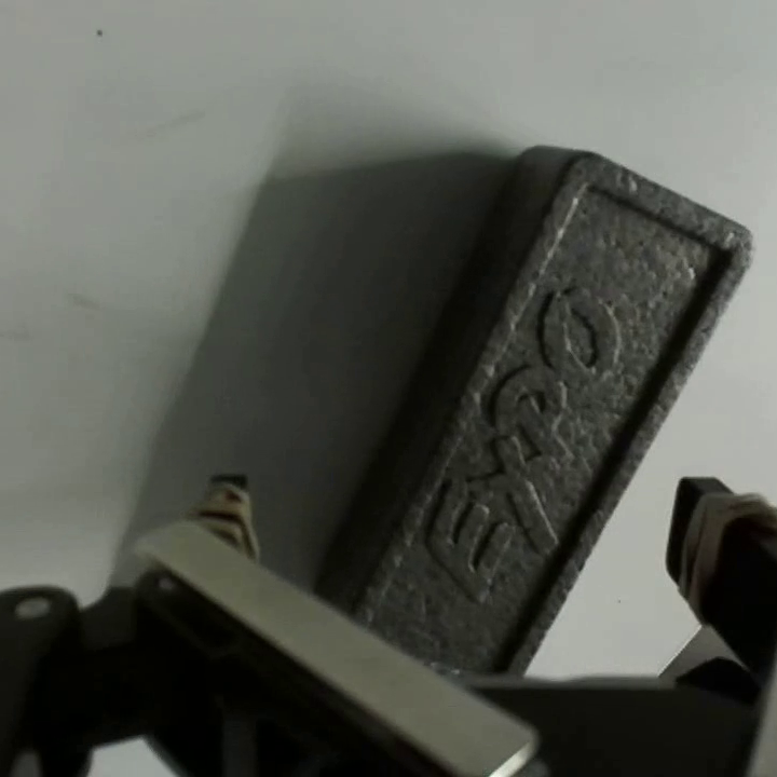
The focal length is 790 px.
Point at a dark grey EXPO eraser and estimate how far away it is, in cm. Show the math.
Location: (547, 432)
Edges: (419, 363), (636, 470)
Size in the image = √((636 - 419)² + (470 - 363)²) = 242 px
Physical size ≈ 5.5 cm
Distance = focal length × physical size / size in the image = 790 × 5.5 / 242 = 18.0 cm
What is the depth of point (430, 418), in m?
0.177
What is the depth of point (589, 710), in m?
0.090
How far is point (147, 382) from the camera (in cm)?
18.6
